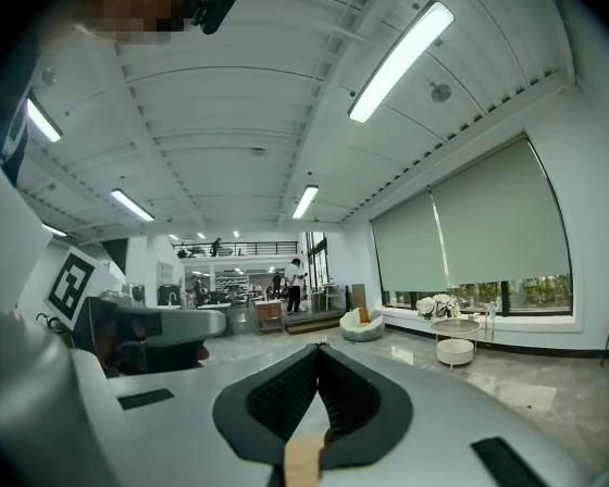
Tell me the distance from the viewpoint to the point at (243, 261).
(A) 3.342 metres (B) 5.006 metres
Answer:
B
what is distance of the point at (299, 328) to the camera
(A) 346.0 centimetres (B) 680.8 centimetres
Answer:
A
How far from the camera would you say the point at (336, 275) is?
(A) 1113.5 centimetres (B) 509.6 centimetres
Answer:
B
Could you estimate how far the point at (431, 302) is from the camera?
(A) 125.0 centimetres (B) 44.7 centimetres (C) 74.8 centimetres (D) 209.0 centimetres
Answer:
D
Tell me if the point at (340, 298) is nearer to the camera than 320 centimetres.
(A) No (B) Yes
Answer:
A
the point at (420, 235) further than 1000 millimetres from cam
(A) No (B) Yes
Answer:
B
